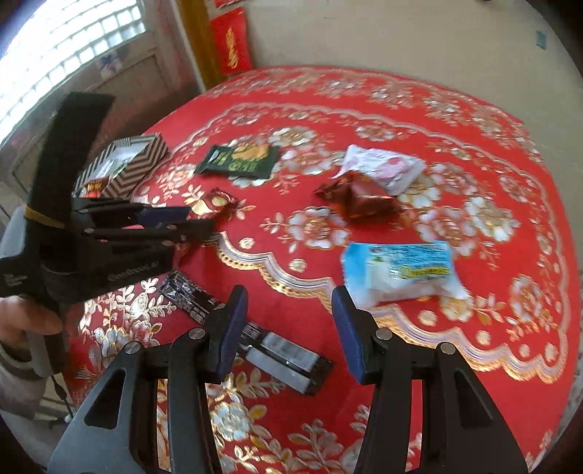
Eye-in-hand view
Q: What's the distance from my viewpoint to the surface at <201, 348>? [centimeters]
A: The surface at <201, 348> sits about 7.1 centimeters away.
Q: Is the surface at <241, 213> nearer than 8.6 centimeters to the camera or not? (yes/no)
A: No
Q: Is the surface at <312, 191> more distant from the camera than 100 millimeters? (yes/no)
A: Yes
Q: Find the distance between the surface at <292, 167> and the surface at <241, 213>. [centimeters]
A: roughly 7.5 centimeters
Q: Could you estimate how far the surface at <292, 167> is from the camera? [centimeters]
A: Roughly 22.8 centimeters from the viewpoint.
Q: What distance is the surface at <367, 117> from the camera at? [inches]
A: Estimated at 10.7 inches.
